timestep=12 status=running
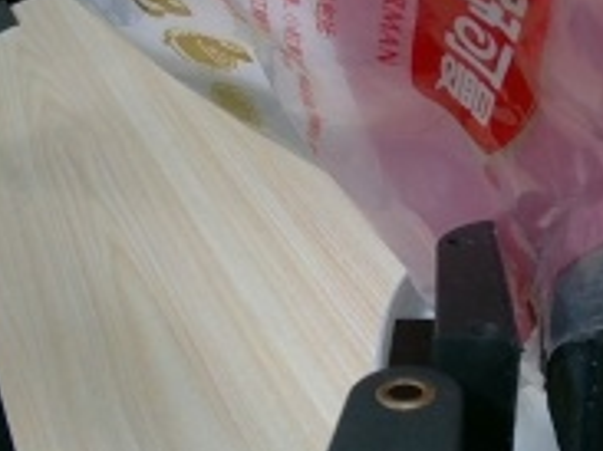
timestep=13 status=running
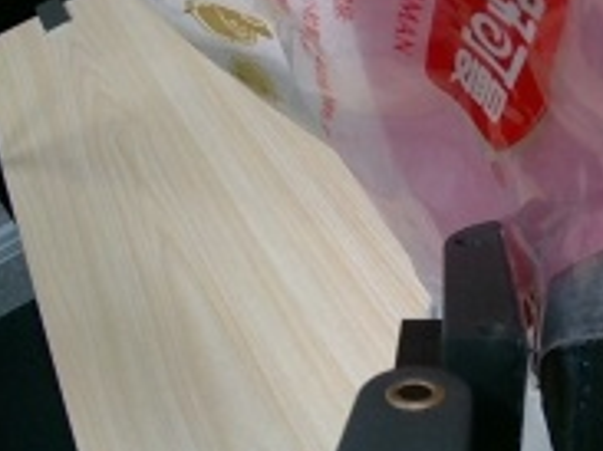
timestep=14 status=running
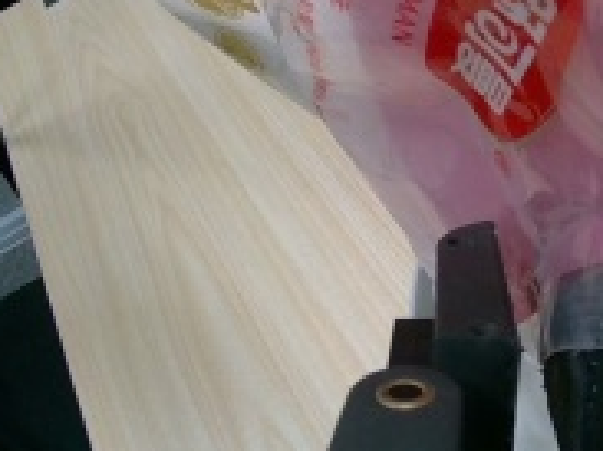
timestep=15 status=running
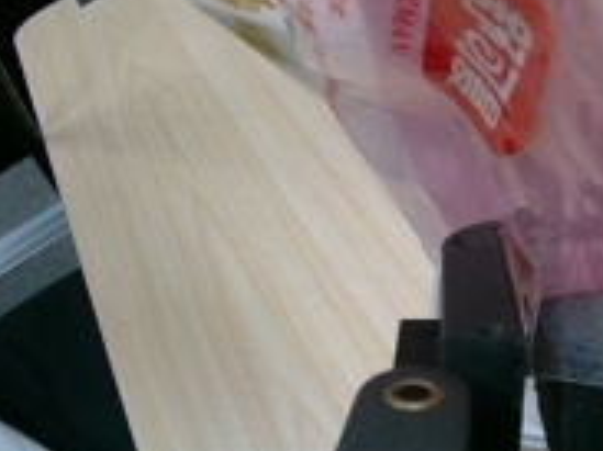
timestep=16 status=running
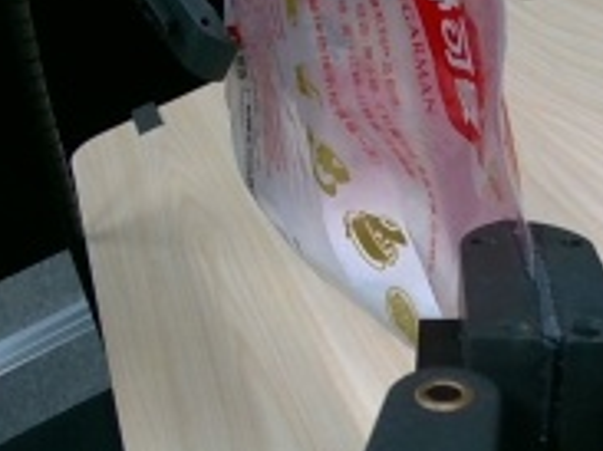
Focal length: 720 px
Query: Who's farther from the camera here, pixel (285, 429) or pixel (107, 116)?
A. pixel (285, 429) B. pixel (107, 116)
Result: B
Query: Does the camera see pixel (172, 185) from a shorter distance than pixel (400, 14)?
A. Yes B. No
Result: B
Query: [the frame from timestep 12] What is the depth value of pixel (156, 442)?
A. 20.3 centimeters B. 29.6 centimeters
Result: B
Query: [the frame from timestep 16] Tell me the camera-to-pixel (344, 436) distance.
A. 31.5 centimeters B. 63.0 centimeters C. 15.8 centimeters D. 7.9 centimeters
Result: A
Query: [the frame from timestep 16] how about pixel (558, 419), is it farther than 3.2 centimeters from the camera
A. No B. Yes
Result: B
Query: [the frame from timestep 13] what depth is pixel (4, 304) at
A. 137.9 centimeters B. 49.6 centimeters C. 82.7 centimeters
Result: A
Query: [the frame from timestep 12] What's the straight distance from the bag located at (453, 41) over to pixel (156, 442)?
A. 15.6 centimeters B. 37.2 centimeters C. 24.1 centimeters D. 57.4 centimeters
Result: C
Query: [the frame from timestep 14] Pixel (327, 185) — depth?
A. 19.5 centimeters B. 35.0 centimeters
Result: B
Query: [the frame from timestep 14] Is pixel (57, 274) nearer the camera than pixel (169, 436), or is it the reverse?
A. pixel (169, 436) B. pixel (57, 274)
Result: A
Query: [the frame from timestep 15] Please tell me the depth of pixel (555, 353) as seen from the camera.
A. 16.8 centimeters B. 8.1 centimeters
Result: B
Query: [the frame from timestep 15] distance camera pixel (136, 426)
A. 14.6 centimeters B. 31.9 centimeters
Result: B
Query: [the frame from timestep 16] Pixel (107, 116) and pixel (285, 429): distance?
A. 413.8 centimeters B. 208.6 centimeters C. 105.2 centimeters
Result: C
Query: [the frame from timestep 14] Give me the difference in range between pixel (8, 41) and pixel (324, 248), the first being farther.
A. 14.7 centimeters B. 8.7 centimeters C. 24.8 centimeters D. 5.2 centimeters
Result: C
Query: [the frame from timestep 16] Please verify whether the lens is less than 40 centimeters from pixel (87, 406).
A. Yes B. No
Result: B
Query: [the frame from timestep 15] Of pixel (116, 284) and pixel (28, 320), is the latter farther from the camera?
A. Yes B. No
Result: A
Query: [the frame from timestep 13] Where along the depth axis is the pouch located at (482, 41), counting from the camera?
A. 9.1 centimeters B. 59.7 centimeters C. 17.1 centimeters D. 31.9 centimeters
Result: A
